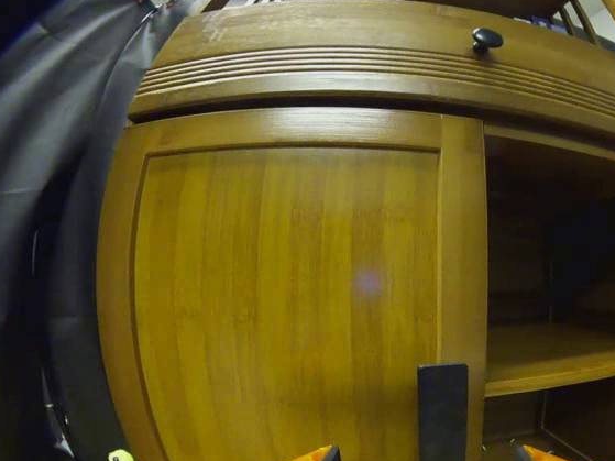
Which one is closer up, the point at 232,56 or the point at 222,340?

point at 222,340

Which one is closer up, the point at 555,403 or the point at 593,198?

point at 593,198

Which one is closer up, the point at 516,117 or the point at 602,260?

point at 516,117

what depth is the point at 595,417 at
(in cm) Digits only.

31.4

What's the straight distance from the point at 593,198 over to the point at 516,117, in cm? Digits only.

28.6

